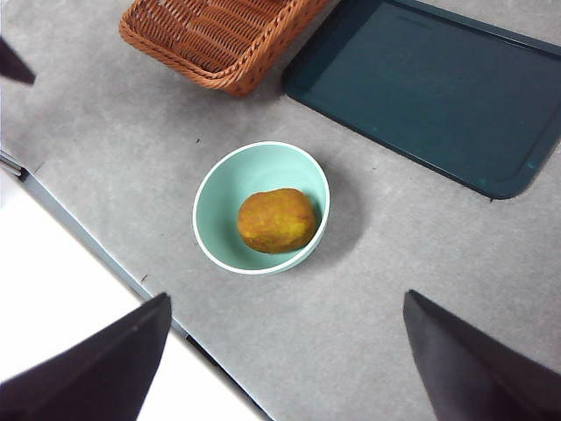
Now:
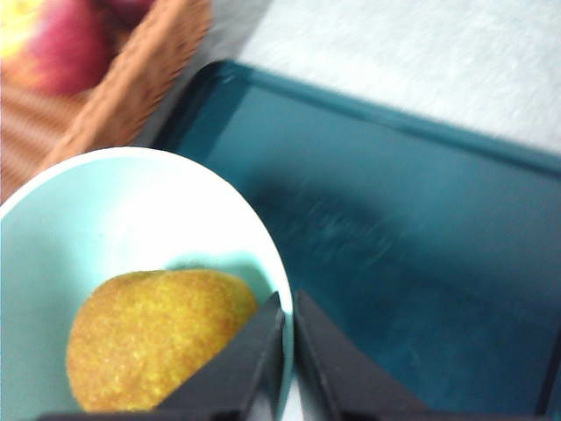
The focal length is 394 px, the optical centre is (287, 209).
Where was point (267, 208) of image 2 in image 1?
[386, 65]
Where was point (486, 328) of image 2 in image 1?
[501, 128]
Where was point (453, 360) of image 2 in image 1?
[479, 140]
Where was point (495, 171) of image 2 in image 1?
[524, 55]
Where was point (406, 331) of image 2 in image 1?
[455, 127]
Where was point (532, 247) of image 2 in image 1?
[536, 93]
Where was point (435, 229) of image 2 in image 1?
[483, 81]
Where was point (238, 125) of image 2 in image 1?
[374, 22]
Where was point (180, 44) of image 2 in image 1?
out of view
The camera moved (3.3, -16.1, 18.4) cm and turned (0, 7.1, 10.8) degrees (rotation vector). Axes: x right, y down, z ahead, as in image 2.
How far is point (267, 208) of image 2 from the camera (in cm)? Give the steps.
In image 1: (386, 65)
Lens distortion: small
Corrected for the turn = (386, 65) rotated by (0, -7.1, -10.8) degrees = (308, 57)
Disparity in y = 57 - 208 = -151 px
Pixels from centre = 57 - 209 = -152 px
Depth = (focal length * move down - pixels from centre * move ahead) / disparity = (394 * (-16.1) - (-152) * 18.4) / (-151) = (-6343.4 - (-2796.8)) / (-151) = -3546.6 / (-151) = 23.5 cm
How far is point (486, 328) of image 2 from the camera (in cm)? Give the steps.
In image 1: (501, 128)
Lens distortion: small
Corrected for the turn = (501, 128) rotated by (0, -7.1, -10.8) degrees = (424, 100)
Disparity in y = 100 - 328 = -228 px
Pixels from centre = 100 - 209 = -109 px
Depth = (focal length * move down - pixels from centre * move ahead) / disparity = (394 * (-16.1) - (-109) * 18.4) / (-228) = (-6343.4 - (-2005.6)) / (-228) = -4337.8 / (-228) = 19.0 cm
